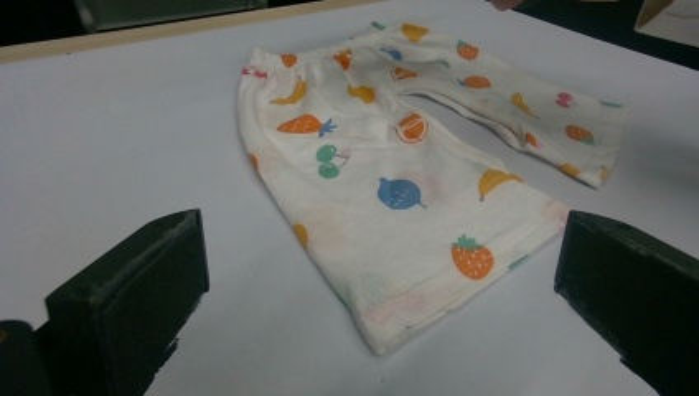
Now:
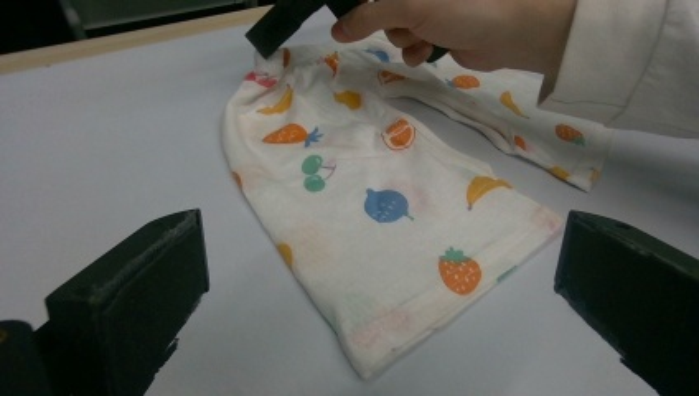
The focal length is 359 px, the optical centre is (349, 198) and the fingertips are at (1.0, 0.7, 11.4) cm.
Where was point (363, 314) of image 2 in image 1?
[378, 294]
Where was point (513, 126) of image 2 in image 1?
[524, 124]
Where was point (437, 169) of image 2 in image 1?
[450, 161]
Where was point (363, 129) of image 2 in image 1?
[376, 122]
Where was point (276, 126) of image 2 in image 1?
[290, 116]
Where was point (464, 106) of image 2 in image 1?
[475, 104]
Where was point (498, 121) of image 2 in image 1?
[509, 119]
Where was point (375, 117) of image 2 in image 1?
[388, 112]
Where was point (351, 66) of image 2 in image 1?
[365, 63]
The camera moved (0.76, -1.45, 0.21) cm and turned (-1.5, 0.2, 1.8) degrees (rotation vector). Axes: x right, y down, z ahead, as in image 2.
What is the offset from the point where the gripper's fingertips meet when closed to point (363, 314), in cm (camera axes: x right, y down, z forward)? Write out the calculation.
In image 1: (378, 294)
Lens distortion: small
With the camera's turn undone = (378, 294) rotated by (1.5, -0.2, -1.8) degrees = (379, 283)
Parallax in y = 283 - 314 = -31 px
Pixels from centre = 283 - 198 = 85 px
Depth = (focal length * move down - pixels from centre * move ahead) / parallax = (359 * (-1.45) - 85 * 0.21) / (-31) = (-520.55 - 17.85) / (-31) = -538.4 / (-31) = 17.4 cm
Right of the camera = (x - centre x) * depth / focal length = (363 - 349) * 17.4 / 359 = 0.7 cm
Down from the camera = (y - centre y) * depth / focal length = (314 - 198) * 17.4 / 359 = 5.6 cm
From the fingertips = (right, down, depth) - fingertips = (0.7, 5.6, 17.4) - (1.0, 0.7, 11.4) = (-0.3, 4.9, 6.0) cm
If I closed now, would that point be between the fingertips? no
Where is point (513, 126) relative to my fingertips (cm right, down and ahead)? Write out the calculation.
In image 1: (524, 124)
Lens distortion: small
With the camera's turn undone = (524, 124) rotated by (1.5, -0.2, -1.8) degrees = (521, 109)
Parallax in y = 109 - 126 = -17 px
Pixels from centre = 109 - 198 = -89 px
Depth = (focal length * move down - pixels from centre * move ahead) / parallax = (359 * (-1.45) - (-89) * 0.21) / (-17) = (-520.55 - (-18.69)) / (-17) = -501.86 / (-17) = 29.5 cm
Right of the camera = (x - centre x) * depth / focal length = (513 - 349) * 29.5 / 359 = 13.5 cm
Down from the camera = (y - centre y) * depth / focal length = (126 - 198) * 29.5 / 359 = -5.9 cm
From the fingertips = (right, down, depth) - fingertips = (13.5, -5.9, 29.5) - (1.0, 0.7, 11.4) = (12.5, -6.6, 18.1) cm
If I closed now, would that point be between the fingertips? no
